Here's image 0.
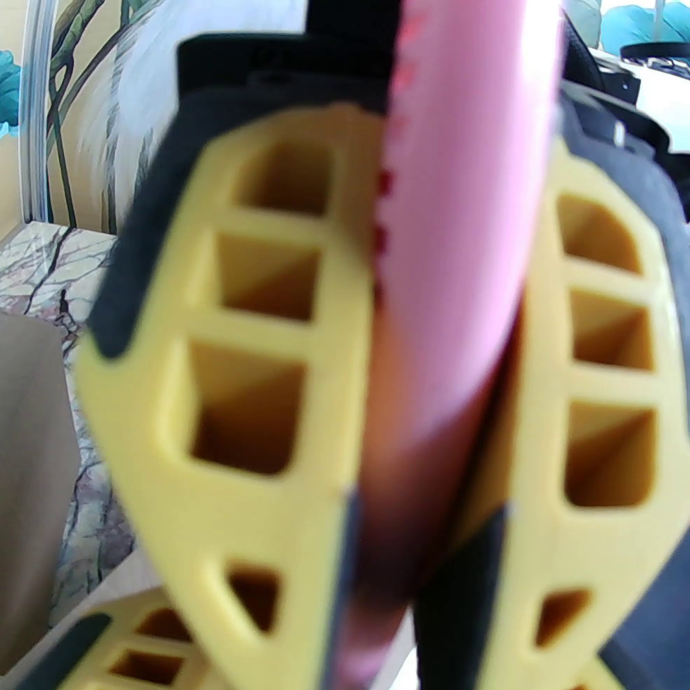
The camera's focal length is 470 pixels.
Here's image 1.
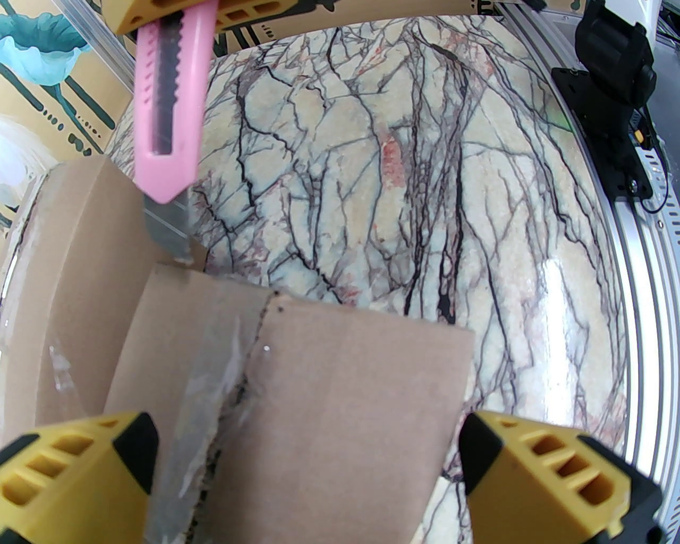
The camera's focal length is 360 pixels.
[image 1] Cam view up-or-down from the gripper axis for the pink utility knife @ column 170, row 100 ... Up
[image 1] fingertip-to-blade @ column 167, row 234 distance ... 75 millimeters
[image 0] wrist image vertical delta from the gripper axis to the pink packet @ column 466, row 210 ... Up by 76 millimeters
